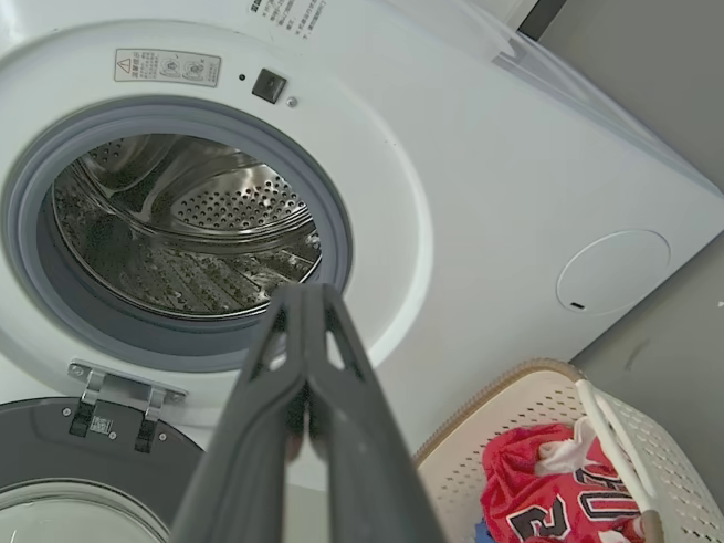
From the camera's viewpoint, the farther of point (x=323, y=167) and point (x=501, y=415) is point (x=501, y=415).
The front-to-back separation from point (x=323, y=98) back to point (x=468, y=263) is one hundred five millimetres.
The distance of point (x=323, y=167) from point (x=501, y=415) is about three hundred thirty-one millimetres.
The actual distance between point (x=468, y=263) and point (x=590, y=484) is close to two hundred twenty-eight millimetres.
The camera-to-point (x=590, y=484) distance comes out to five hundred twenty-one millimetres.
